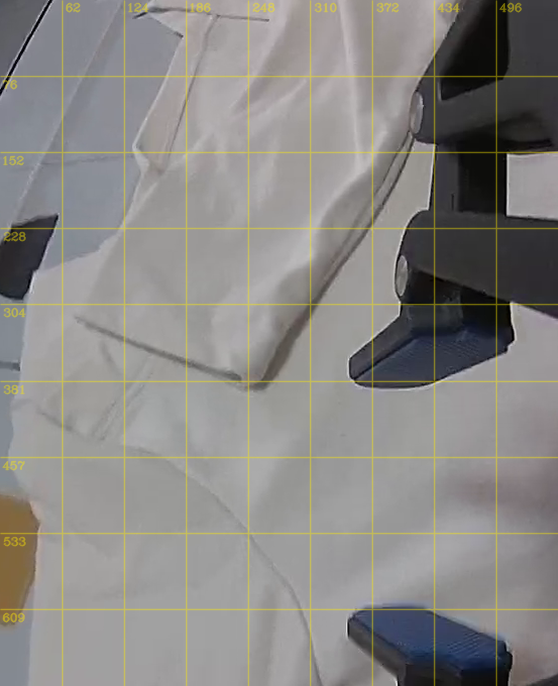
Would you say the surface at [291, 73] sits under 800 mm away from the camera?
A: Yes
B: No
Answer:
A
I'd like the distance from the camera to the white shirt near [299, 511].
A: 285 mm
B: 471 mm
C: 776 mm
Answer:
A
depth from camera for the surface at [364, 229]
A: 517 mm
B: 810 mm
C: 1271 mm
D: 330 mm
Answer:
D
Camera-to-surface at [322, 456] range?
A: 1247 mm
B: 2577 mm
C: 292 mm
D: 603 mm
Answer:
C
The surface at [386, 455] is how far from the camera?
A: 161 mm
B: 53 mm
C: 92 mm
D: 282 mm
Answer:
D
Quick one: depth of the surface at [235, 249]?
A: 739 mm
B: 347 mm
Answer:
B
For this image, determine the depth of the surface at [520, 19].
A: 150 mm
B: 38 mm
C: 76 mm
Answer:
C
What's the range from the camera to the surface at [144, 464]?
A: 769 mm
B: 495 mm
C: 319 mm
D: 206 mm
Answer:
C
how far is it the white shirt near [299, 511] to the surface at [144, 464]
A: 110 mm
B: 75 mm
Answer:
B
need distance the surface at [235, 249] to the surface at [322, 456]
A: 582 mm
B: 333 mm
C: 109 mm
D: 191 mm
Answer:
C
